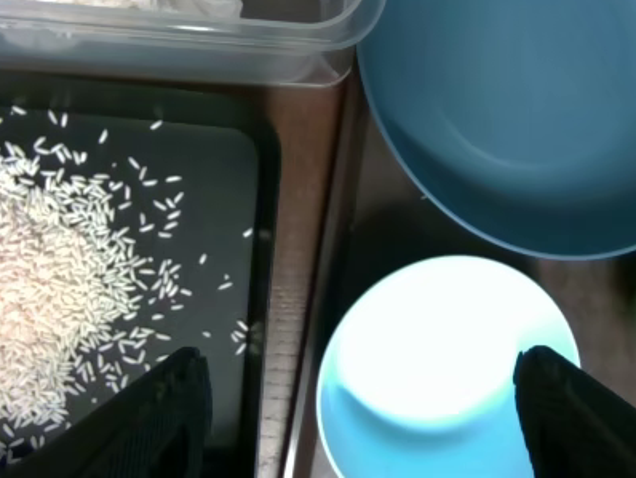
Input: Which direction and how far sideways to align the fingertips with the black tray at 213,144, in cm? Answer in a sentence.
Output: Taken left-right from the claw, the black tray at 213,144 is located 7.1 centimeters to the left.
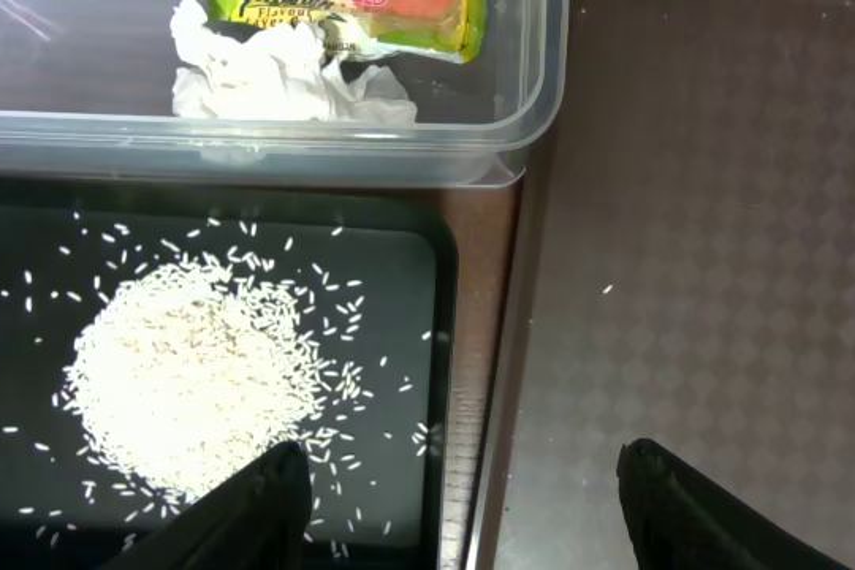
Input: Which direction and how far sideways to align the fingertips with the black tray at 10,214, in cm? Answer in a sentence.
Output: Taken left-right from the claw, the black tray at 10,214 is located 22.2 centimeters to the left.
